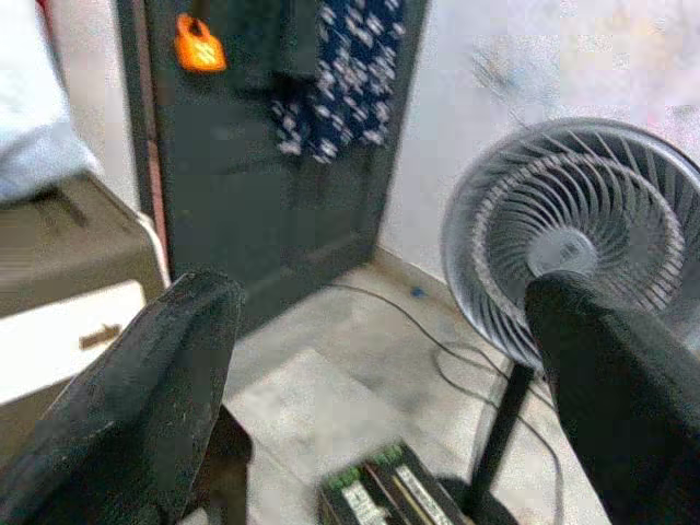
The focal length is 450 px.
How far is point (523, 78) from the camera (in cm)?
108.7
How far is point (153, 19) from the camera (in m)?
0.665
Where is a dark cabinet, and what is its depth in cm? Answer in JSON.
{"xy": [263, 164], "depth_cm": 95.5}
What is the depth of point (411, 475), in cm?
76.7
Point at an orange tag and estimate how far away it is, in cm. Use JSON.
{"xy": [200, 45], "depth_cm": 70.1}
